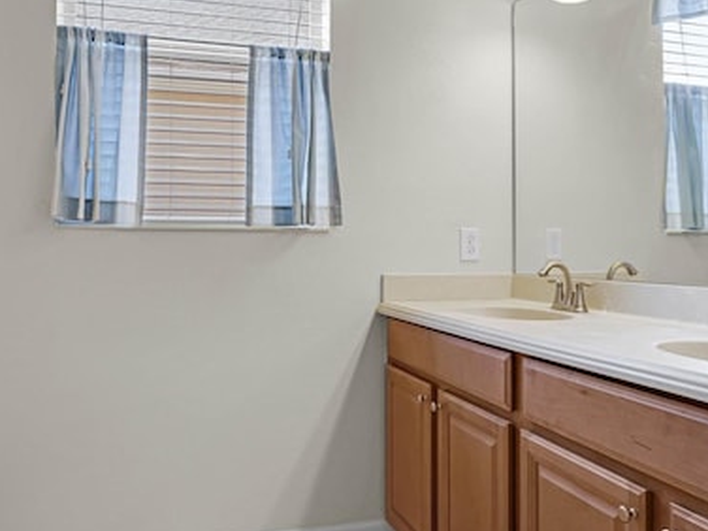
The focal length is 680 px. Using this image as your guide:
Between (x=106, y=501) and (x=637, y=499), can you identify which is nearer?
(x=637, y=499)

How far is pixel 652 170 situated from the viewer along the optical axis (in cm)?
189

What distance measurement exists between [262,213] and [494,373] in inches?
37.8

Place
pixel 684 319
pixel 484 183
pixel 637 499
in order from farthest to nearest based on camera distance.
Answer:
pixel 484 183, pixel 684 319, pixel 637 499

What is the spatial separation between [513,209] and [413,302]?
527mm

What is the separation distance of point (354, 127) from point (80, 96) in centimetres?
87

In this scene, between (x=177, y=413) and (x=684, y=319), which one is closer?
(x=684, y=319)

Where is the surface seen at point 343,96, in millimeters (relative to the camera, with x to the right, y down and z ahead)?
(-34, -577, 2308)

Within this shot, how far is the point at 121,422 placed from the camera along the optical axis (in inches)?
84.6

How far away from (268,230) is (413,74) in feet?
2.50

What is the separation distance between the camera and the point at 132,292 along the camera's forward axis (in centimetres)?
214

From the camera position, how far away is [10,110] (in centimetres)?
202

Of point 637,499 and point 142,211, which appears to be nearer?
point 637,499

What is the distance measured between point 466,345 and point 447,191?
835 mm

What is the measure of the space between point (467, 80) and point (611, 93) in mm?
563

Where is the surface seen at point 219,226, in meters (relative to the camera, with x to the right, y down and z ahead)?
(-0.43, -0.13, 2.18)

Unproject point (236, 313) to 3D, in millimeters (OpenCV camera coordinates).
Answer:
(-383, 155, 2229)

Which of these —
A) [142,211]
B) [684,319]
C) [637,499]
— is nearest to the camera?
[637,499]

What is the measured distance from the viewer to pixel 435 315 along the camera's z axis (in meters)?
1.93

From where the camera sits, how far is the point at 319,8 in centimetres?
230

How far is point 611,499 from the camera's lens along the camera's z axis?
121 centimetres

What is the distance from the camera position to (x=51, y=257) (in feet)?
6.77

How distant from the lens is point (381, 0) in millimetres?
2348
